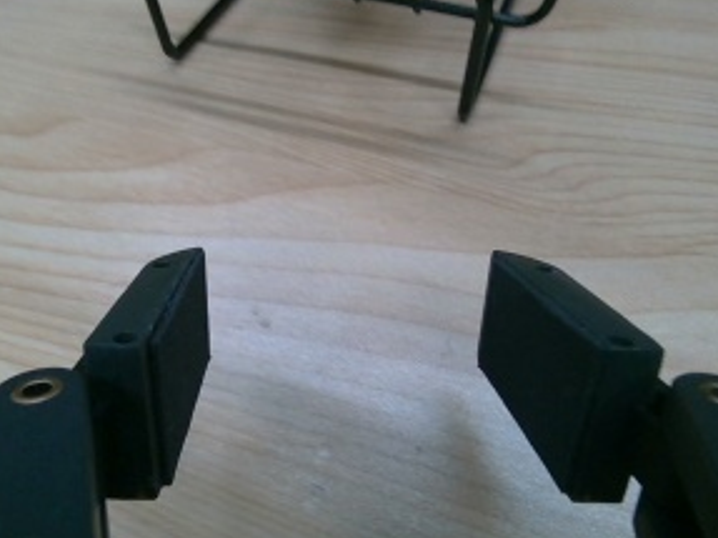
Depth of point (x=689, y=344) from the viewer? Tell me briefly.
131 millimeters or so.
Depth estimate for point (x=414, y=456), please. Answer in a sentence.
It's 115 millimeters away.
distance camera point (x=414, y=494)
Tell me briefly.
Approximately 111 millimeters.
